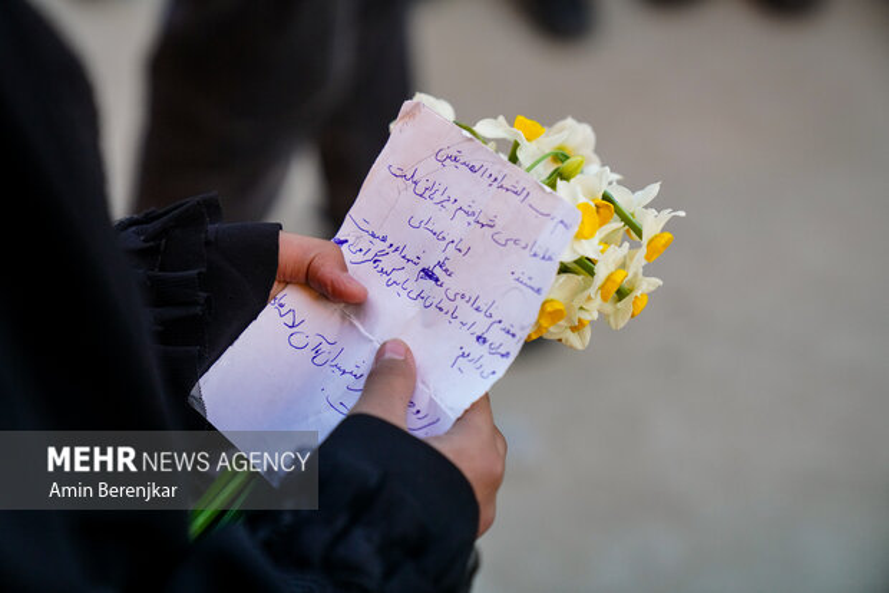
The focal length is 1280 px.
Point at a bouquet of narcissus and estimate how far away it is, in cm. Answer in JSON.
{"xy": [598, 231], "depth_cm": 57.8}
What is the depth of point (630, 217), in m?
0.590
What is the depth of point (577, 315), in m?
0.583
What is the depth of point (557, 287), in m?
0.575
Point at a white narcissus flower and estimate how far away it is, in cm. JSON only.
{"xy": [590, 214], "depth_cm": 57.1}
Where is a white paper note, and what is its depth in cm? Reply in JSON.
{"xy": [419, 286], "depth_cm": 59.6}
